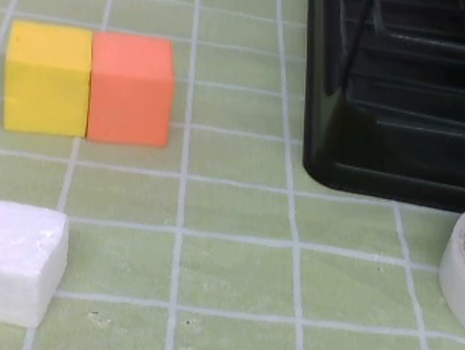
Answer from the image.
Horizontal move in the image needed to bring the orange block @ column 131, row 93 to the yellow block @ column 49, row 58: left.
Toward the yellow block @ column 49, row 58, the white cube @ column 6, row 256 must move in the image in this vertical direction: up.
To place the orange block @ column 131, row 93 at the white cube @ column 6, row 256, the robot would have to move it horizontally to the left in the image.
